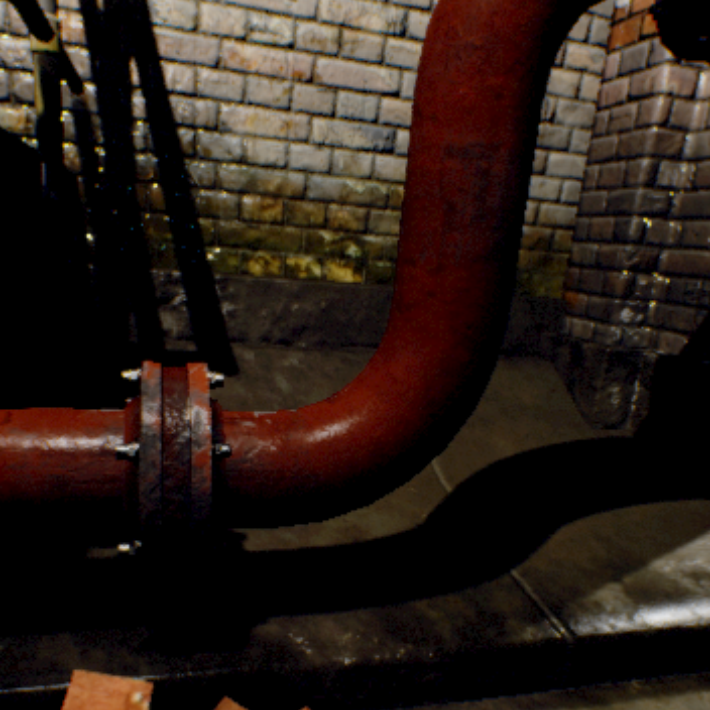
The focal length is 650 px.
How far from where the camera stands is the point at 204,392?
1053mm

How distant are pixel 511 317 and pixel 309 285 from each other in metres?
0.82

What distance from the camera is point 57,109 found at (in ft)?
5.29

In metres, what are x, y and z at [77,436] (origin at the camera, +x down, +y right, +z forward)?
(0.14, -0.45, 1.04)

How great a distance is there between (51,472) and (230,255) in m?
1.48

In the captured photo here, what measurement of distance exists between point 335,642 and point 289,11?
6.60ft

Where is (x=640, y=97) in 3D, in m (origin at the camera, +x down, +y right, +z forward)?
(-0.85, 0.97, 2.36)

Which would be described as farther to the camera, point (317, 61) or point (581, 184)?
point (581, 184)

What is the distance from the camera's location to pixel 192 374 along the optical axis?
109 centimetres

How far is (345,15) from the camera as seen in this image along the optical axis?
2355mm

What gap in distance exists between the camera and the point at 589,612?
1.36 m

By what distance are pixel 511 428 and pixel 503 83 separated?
1.35 metres

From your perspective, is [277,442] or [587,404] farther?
[587,404]

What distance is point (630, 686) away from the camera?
1302mm

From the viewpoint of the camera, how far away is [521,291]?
107 inches

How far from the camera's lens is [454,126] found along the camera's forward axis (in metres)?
1.10

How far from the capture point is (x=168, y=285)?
224 cm

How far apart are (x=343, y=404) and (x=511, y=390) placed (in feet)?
4.43

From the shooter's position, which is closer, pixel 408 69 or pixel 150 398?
pixel 150 398

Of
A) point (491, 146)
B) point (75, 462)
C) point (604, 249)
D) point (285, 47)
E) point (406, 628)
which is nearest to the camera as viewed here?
point (75, 462)

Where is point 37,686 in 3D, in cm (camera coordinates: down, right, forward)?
(54, -52, 98)

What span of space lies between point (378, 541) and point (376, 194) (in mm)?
1392

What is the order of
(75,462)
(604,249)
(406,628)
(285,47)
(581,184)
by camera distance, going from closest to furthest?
(75,462) → (406,628) → (285,47) → (604,249) → (581,184)
